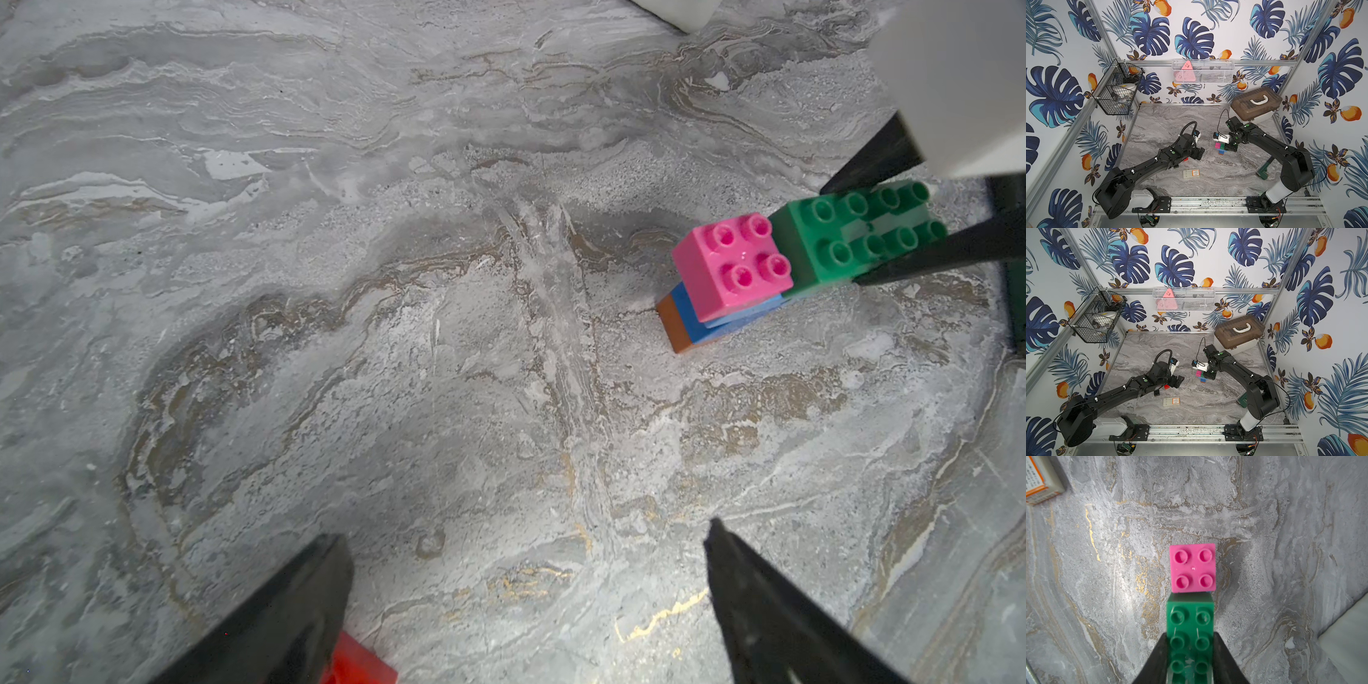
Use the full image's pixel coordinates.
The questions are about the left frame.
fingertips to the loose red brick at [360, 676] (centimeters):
12.3
